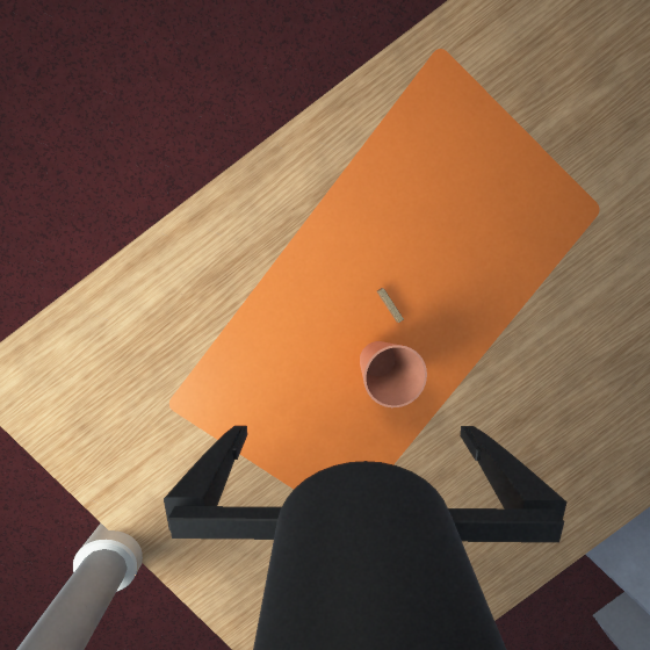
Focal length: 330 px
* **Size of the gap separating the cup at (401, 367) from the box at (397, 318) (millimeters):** 33
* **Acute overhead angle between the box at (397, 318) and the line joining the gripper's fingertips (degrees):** 56
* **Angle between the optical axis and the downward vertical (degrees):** 10
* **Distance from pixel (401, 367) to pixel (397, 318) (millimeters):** 71
